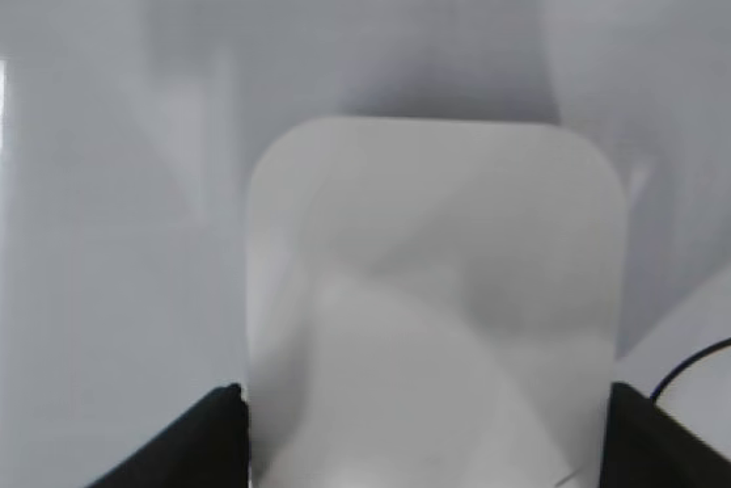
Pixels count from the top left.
### From the camera's perspective on the wrist, up or down to point at the eraser seen at column 432, row 369?
up

### How far is the eraser seen at column 432, row 369 displaced sideways from the gripper fingers, in cm? Digits only. Use signs: + is left.
-0.3

### depth of the eraser seen at column 432, row 369
In cm, please. Digits only.
11.2

